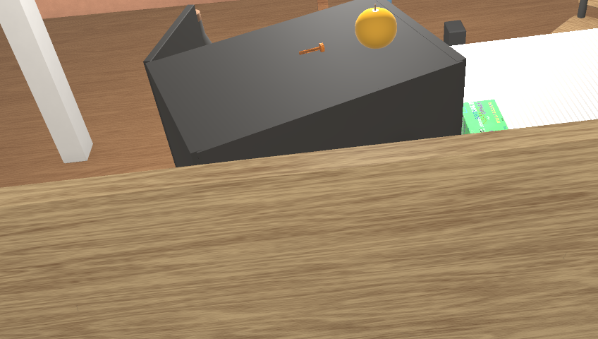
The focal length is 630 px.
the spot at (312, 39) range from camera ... 1058 mm
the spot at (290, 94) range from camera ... 940 mm
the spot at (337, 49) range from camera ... 1026 mm
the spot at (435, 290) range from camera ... 478 mm
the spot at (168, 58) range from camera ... 1065 mm
